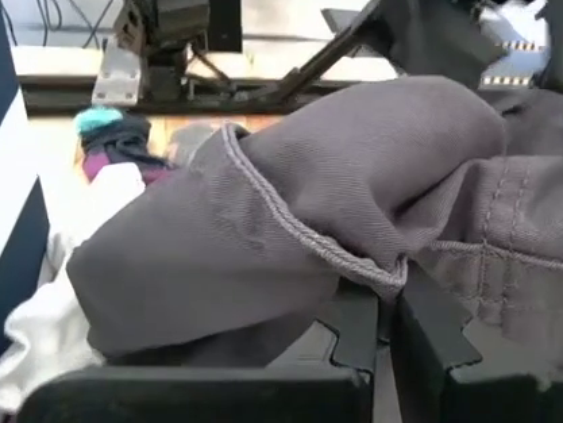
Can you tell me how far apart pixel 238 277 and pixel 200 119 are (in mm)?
488

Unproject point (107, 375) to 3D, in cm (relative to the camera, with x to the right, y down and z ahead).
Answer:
(-1.4, 1.3, 3.7)

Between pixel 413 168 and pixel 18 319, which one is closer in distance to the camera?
pixel 413 168

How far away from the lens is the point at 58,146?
51.1 cm

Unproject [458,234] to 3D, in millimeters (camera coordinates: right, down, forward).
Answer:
(46, 6, 108)

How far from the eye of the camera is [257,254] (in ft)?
0.340

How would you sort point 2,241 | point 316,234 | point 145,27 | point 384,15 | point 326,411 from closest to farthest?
point 326,411 → point 316,234 → point 384,15 → point 2,241 → point 145,27

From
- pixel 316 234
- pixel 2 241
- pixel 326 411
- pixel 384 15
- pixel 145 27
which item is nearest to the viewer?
pixel 326 411

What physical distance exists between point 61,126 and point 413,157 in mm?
525

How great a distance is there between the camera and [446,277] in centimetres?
11.0

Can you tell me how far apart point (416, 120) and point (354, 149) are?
0.059ft

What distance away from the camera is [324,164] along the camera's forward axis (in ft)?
0.332

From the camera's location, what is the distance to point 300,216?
100mm

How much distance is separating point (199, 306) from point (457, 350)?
0.074 m

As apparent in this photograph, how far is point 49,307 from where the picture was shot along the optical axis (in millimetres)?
302

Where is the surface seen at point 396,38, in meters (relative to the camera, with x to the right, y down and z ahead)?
(0.054, -0.081, 0.198)

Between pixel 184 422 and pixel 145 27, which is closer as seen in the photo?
pixel 184 422

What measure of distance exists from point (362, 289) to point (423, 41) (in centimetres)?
14.6

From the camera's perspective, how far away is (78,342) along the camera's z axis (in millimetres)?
308

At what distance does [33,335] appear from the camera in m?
0.293

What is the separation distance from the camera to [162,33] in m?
0.483

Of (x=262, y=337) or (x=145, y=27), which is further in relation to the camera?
(x=145, y=27)

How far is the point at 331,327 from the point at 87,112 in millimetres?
490
